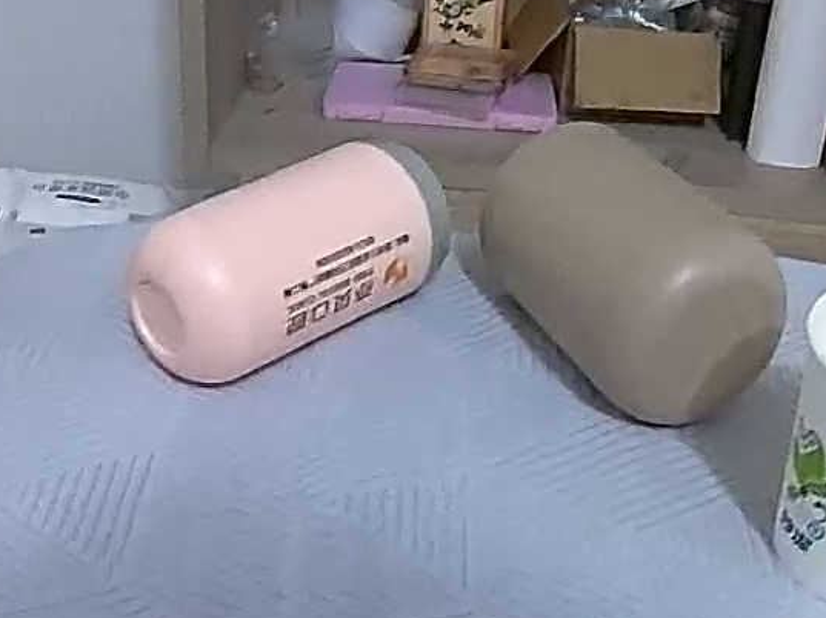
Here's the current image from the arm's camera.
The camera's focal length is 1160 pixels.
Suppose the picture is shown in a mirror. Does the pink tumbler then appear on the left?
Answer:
no
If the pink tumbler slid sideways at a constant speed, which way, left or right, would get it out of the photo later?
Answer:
right
